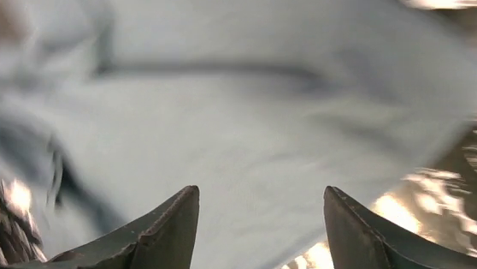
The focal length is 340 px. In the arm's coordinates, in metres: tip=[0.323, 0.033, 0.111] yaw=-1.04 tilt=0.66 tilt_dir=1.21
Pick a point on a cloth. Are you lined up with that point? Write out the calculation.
Cloth: at (263, 87)
Going straight down, the gripper lands at: (325, 131)
Offset right in the picture ≈ -0.047 m
Offset up in the picture ≈ 0.027 m
Picture right, in the arm's axes = (cos(yaw), sin(yaw)) = (cos(-1.04), sin(-1.04)) = (0.506, -0.862)
Picture up, in the arm's axes = (-sin(yaw), cos(yaw)) = (0.862, 0.506)
Move = offset right × picture right + offset up × picture up = -0.047 × (0.506, -0.862) + 0.027 × (0.862, 0.506) = (-0.001, 0.054) m
New position = tip + move = (0.323, 0.033) + (-0.001, 0.054) = (0.322, 0.087) m
Distance to move = √((-0.001)² + 0.054²) = 0.054 m
Lined up (within 0.02 m)? 0.054 ≥ 0.02, so no
